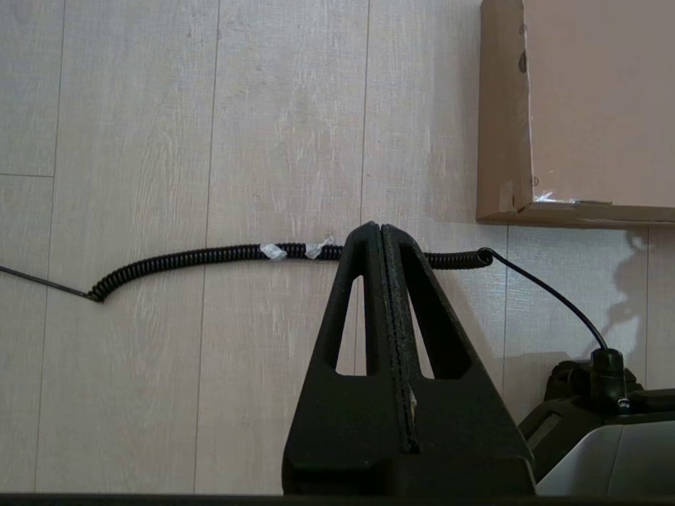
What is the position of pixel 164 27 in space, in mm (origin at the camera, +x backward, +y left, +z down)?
(-582, 220, -289)

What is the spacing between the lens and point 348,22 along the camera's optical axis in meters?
0.59

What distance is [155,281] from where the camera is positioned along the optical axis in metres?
0.59

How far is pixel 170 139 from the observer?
58.8cm

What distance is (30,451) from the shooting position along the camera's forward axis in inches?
22.81

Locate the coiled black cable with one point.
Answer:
(199, 258)

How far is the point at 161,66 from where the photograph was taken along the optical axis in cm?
58.4

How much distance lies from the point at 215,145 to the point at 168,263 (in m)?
0.16

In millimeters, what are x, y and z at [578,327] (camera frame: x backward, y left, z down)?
(-609, -325, 101)

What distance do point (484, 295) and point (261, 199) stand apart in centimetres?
31.9

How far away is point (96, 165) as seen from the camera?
1.916 feet

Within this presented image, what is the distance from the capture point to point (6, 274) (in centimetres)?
58.0

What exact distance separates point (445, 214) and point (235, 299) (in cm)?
29.6

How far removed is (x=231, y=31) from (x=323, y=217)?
0.27 meters

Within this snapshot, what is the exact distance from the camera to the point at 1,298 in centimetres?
58.0
